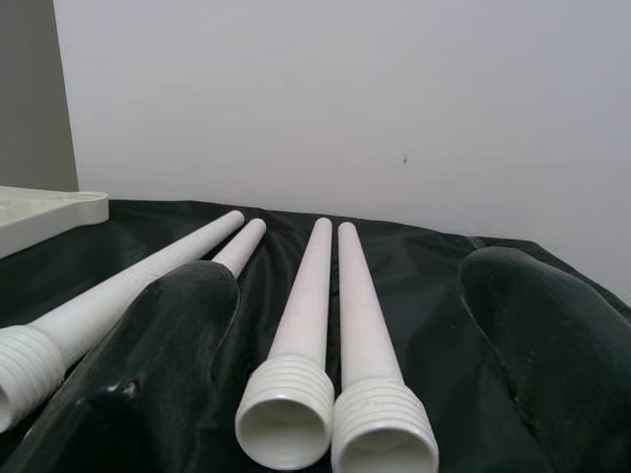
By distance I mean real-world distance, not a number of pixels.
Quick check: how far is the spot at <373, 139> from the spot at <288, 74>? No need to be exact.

It's about 0.17m.

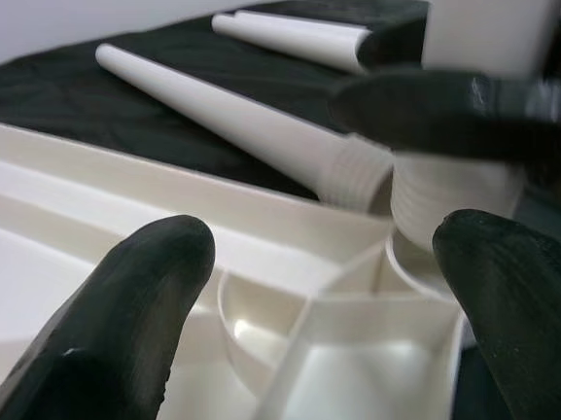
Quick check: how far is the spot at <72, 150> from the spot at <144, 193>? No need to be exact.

It's about 0.07m.

